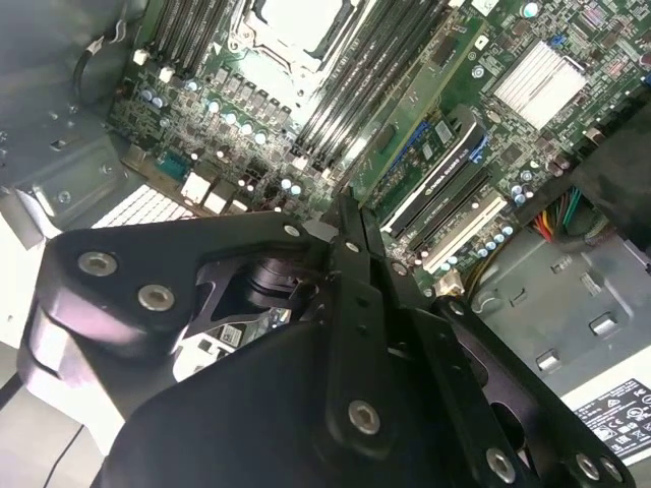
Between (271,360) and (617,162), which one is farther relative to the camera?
(617,162)

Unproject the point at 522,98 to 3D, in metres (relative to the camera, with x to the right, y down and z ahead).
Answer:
(0.134, -0.097, 0.271)

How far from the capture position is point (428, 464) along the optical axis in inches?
2.71

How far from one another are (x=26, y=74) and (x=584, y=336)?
33.9 cm

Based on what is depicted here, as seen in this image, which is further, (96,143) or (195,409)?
(96,143)

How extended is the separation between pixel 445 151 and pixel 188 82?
193mm

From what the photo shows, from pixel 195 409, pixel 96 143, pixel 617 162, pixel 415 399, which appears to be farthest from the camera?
pixel 96 143

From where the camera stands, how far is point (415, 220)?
0.331 metres

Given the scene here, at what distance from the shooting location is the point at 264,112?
0.986 feet

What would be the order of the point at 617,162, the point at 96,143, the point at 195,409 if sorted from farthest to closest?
the point at 96,143, the point at 617,162, the point at 195,409

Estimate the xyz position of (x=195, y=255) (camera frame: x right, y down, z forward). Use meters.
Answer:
(-0.028, 0.003, 0.088)

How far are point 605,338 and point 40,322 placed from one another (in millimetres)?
258

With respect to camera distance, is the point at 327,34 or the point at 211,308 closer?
the point at 211,308

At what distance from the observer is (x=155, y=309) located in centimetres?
7.2

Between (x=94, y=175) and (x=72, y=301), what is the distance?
22.7 cm

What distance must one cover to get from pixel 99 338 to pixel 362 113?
0.261 m

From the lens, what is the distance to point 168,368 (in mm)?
74

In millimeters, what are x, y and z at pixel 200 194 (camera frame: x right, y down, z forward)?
(-96, -36, 315)

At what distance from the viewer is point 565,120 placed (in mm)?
284

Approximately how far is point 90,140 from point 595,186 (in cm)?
32.8

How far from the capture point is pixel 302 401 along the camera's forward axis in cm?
7.1

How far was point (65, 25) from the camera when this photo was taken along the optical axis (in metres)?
0.217

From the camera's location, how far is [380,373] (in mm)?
76
